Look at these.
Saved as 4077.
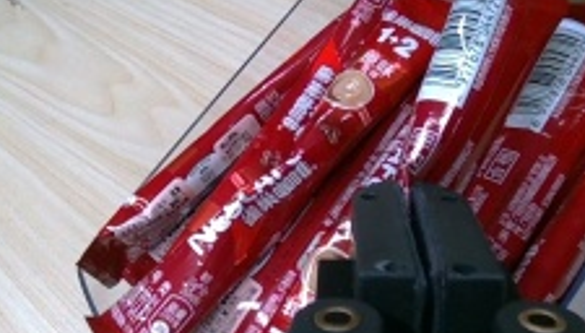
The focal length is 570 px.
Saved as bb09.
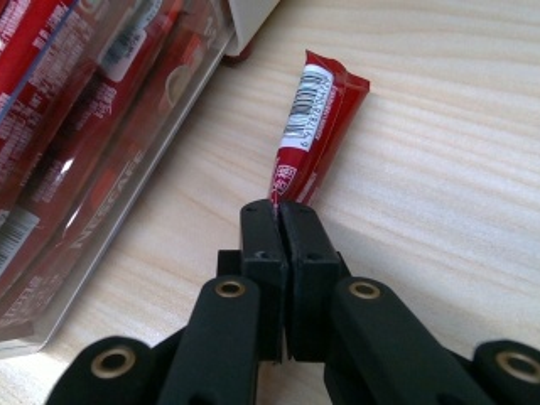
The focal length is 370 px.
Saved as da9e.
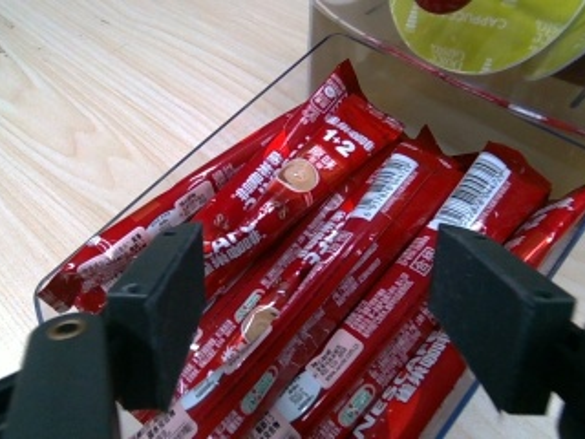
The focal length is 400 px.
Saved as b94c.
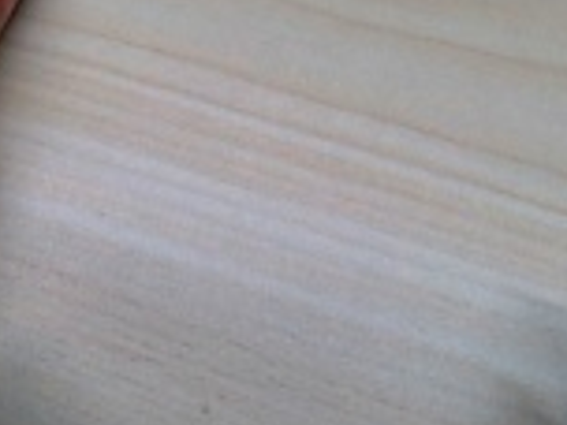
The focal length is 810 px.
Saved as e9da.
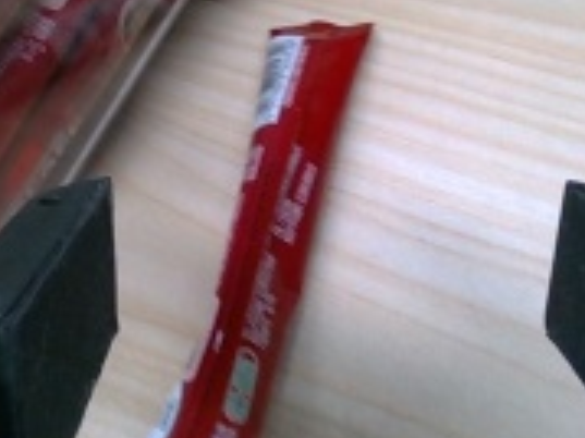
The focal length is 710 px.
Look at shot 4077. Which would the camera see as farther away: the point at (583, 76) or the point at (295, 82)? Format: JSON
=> {"answer": "point at (295, 82)"}
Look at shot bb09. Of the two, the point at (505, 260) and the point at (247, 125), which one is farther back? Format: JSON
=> {"answer": "point at (247, 125)"}
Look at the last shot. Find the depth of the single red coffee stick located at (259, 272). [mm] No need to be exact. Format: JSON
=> {"answer_mm": 141}
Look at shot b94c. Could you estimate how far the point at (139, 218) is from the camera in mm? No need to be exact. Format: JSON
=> {"answer_mm": 115}
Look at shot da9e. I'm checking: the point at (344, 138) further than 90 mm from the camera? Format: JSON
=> {"answer": true}
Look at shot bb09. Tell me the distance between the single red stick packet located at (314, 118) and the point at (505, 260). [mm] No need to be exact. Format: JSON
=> {"answer_mm": 74}
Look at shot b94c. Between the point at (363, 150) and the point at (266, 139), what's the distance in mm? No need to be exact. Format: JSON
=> {"answer_mm": 15}
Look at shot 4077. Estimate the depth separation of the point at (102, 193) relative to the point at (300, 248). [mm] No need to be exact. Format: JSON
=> {"answer_mm": 113}
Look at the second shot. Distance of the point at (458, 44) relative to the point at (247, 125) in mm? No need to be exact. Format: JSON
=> {"answer_mm": 90}
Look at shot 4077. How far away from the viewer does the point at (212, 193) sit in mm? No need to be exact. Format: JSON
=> {"answer_mm": 173}
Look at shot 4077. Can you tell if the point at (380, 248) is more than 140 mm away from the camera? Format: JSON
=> {"answer": false}
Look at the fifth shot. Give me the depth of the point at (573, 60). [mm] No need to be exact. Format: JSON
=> {"answer_mm": 179}
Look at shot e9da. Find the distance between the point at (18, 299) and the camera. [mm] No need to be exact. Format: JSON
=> {"answer_mm": 69}
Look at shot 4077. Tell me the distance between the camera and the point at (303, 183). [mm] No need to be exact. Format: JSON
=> {"answer_mm": 157}
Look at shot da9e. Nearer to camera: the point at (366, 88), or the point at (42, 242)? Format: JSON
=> {"answer": "point at (366, 88)"}
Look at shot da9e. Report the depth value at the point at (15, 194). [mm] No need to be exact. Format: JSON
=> {"answer_mm": 225}
